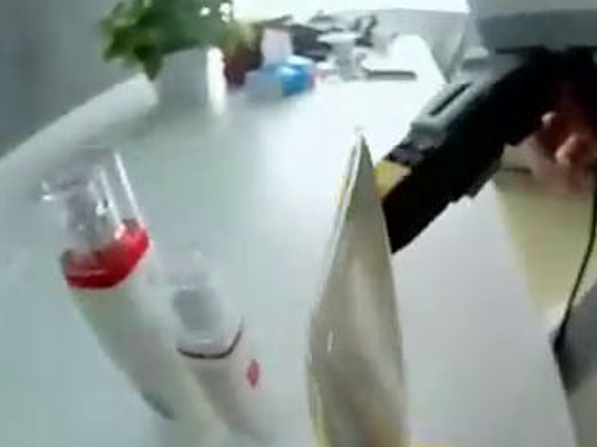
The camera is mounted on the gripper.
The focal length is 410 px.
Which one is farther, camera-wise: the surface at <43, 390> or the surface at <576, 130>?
the surface at <43, 390>
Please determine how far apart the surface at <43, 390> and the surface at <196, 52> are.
77 cm
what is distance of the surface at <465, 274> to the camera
31 cm
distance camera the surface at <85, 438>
22 cm
